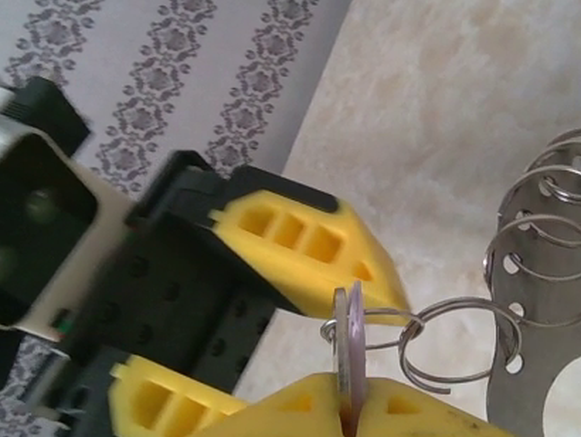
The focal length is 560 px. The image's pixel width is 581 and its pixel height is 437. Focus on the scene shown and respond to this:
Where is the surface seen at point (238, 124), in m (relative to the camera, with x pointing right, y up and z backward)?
(-0.075, 0.139, -0.831)

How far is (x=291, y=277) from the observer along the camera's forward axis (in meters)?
0.174

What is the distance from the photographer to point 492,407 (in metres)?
0.302

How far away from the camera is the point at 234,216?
175 mm

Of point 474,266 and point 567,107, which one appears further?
point 474,266

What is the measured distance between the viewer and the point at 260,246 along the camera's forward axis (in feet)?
0.552

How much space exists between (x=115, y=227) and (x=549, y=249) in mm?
193

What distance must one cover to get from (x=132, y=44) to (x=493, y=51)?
20.01 inches

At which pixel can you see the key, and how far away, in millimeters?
(349, 325), 82 millimeters

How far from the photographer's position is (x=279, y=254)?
0.165 meters

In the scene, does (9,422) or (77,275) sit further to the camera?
(9,422)

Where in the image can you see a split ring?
(462, 341)

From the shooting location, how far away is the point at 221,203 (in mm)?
180

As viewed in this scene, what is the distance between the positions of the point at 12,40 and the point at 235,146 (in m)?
0.313

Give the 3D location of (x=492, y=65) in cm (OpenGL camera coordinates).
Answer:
(16.7, 12.6, -44.3)

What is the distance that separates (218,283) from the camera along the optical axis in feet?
0.669

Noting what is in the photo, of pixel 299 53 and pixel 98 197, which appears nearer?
pixel 98 197

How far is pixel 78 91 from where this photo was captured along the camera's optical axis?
29.73 inches

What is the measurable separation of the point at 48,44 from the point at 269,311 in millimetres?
650
